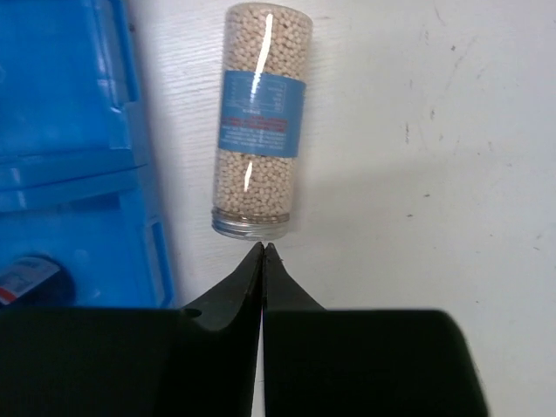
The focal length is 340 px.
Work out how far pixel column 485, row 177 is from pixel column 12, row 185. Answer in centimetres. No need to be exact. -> They're about 33 centimetres apart.
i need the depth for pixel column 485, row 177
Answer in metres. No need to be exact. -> 0.29 metres from the camera.
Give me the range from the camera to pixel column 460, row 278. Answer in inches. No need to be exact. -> About 12 inches.
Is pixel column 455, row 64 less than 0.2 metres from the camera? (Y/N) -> N
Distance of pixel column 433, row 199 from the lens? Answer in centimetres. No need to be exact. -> 29 centimetres.
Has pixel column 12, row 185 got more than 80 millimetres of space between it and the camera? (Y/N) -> Y
